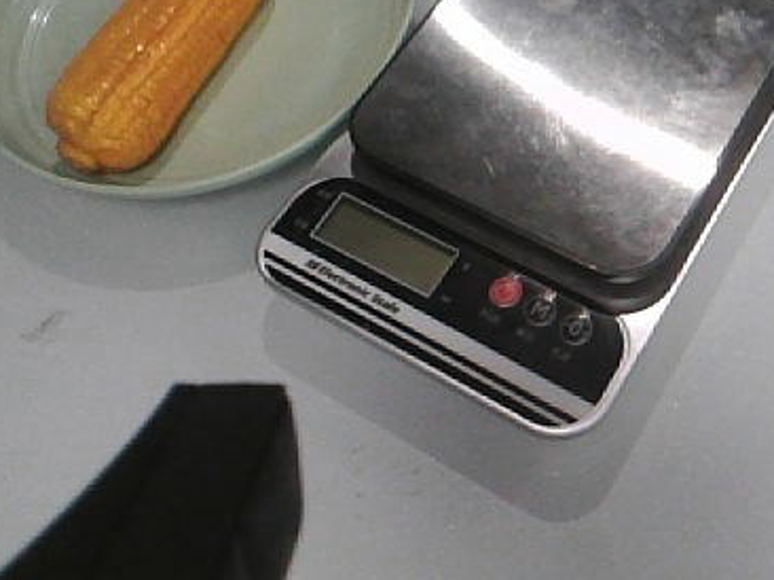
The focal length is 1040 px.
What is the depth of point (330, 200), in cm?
39.7
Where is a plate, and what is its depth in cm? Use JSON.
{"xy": [322, 34], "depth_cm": 46.1}
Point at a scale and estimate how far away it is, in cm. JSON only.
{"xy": [519, 193], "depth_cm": 37.7}
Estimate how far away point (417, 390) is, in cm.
38.1
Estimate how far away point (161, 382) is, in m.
0.389
